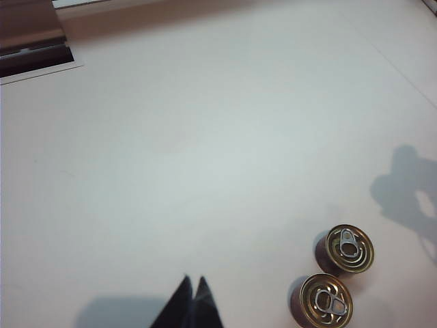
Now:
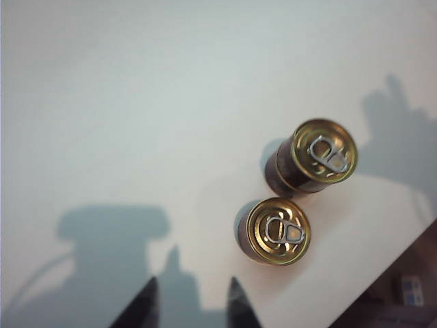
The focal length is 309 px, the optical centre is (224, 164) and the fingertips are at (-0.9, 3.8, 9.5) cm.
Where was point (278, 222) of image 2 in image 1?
[326, 295]
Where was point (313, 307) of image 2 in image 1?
out of view
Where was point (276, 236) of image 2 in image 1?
[324, 306]
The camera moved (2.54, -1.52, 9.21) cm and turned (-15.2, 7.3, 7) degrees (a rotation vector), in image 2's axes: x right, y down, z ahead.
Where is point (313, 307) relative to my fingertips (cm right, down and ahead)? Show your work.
Match in image 1: out of view, so can't triangulate
Estimated depth: about 27.3 cm
Right of the camera = (x - centre x) * depth / focal length = (313 - 224) * 27.3 / 309 = 7.9 cm
Down from the camera = (y - centre y) * depth / focal length = (307 - 164) * 27.3 / 309 = 12.6 cm
Offset = (right, down, depth) - fingertips = (7.9, 12.6, 27.3) - (-0.9, 3.8, 9.5) = (8.8, 8.8, 17.8) cm
Is that point where the fingertips would close? no
